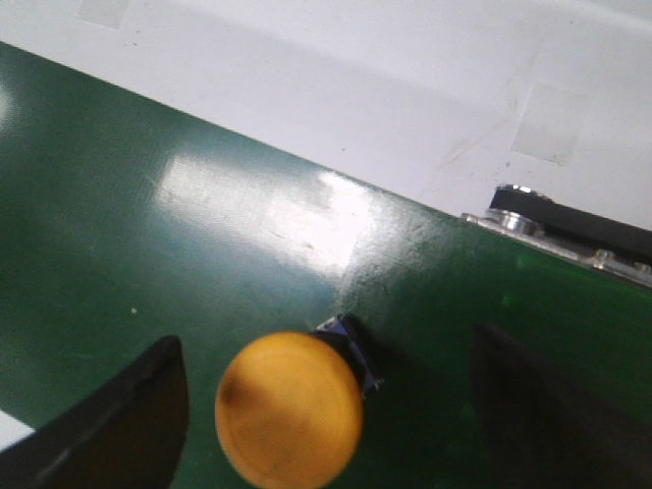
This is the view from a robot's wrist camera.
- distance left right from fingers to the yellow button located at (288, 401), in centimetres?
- Maybe 1.1 cm to the left.
